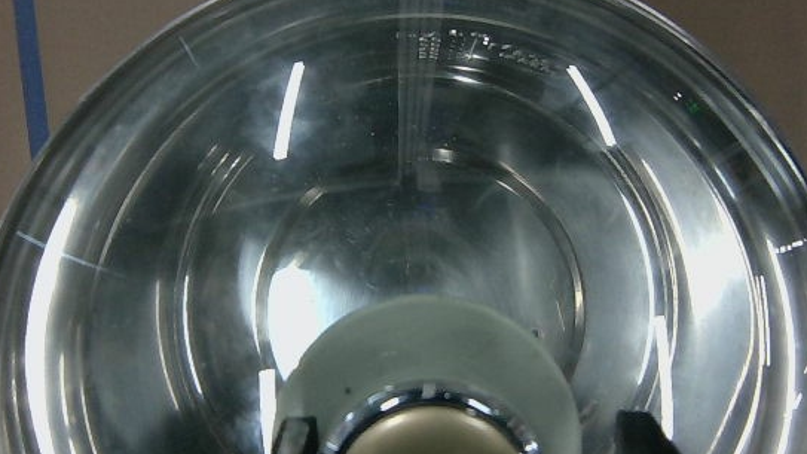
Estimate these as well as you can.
the lid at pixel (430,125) offset above or below gripper aim (wrist camera)	Up by 73 millimeters
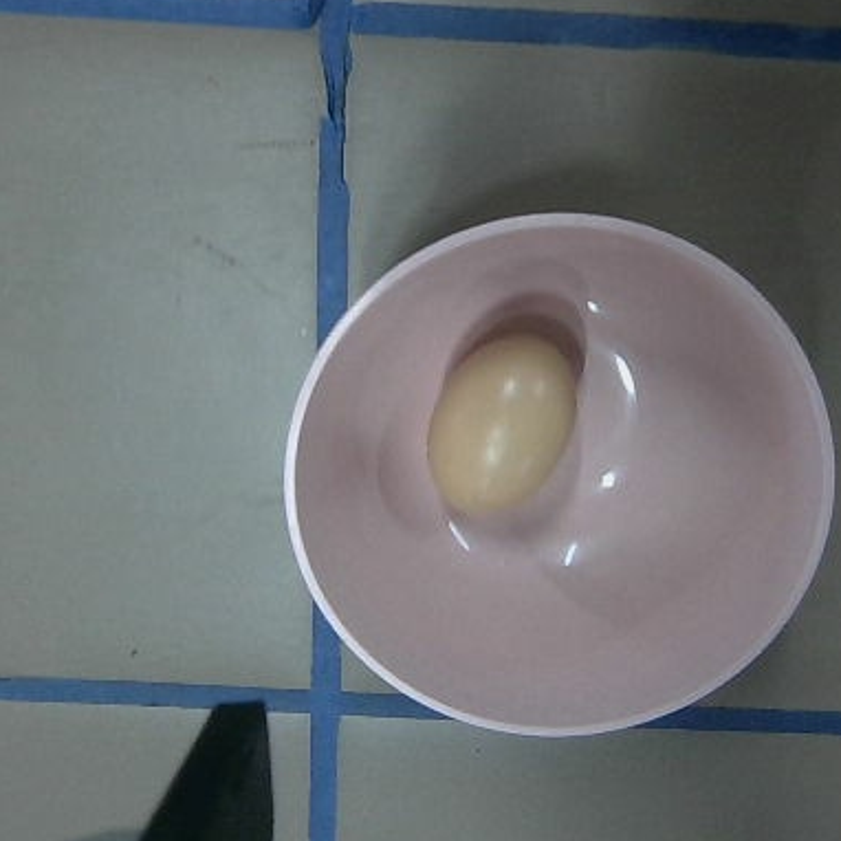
the egg offset above or below gripper aim (wrist camera)	Up by 23 millimeters
